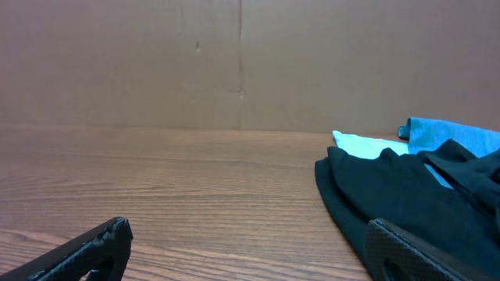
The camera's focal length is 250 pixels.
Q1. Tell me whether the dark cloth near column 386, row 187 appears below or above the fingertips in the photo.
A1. above

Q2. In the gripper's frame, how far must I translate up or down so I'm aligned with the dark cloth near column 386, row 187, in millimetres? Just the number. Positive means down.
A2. 147

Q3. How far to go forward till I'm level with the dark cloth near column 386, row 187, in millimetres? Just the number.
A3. 237

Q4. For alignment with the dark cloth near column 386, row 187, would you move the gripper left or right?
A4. right

